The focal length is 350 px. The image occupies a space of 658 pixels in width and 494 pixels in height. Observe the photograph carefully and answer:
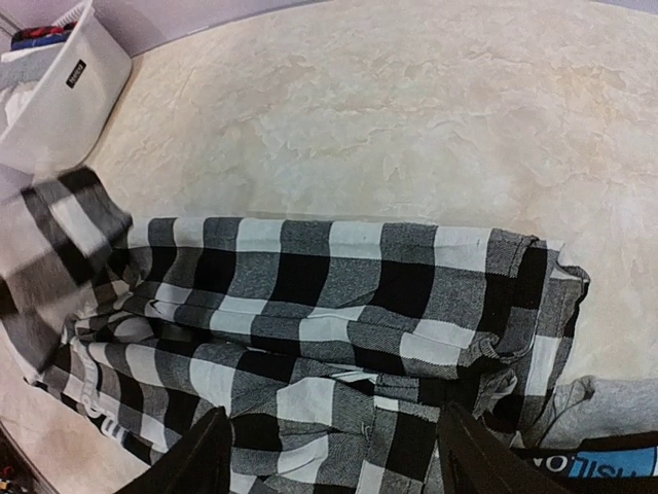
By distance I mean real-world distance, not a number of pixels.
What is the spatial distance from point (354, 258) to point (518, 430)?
0.17 metres

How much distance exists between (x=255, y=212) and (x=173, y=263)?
0.304 ft

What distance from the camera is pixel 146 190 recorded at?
36.8cm

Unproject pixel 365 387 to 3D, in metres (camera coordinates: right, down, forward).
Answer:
(0.022, 0.089, 0.208)

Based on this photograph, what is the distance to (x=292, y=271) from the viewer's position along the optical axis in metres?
0.27

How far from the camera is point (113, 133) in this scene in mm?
441

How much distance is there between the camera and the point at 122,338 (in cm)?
28.0

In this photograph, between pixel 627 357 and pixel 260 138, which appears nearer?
pixel 627 357

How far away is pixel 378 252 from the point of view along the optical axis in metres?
0.24

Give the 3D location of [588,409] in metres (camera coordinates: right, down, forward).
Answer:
(0.145, 0.092, 0.145)

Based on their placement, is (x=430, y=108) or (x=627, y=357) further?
(x=430, y=108)

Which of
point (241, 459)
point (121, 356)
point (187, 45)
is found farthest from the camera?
point (187, 45)

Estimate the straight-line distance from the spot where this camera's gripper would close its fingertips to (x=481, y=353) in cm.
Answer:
11.1

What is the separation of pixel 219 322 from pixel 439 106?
0.839ft

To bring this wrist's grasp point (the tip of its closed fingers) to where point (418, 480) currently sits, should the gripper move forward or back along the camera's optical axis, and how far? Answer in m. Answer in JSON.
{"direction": "forward", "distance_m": 0.079}

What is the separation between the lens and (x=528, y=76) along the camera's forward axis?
0.26 metres

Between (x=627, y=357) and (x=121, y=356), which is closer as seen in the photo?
(x=627, y=357)

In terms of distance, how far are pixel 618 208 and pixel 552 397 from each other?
0.490ft

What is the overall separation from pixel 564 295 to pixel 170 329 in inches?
12.50

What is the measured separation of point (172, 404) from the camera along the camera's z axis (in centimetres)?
25.1

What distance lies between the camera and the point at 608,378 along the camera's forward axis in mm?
176

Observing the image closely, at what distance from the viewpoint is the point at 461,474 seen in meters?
0.08

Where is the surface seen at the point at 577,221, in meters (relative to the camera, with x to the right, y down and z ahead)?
(0.181, -0.018, 0.214)

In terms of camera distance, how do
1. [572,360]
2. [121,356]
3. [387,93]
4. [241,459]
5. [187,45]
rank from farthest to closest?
1. [187,45]
2. [387,93]
3. [121,356]
4. [241,459]
5. [572,360]

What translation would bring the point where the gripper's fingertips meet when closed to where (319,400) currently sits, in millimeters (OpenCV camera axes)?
(-9, 50, 125)

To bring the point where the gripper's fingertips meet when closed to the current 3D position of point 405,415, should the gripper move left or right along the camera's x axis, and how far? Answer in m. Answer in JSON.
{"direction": "right", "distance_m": 0.044}

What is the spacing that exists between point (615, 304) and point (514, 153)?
0.453 ft
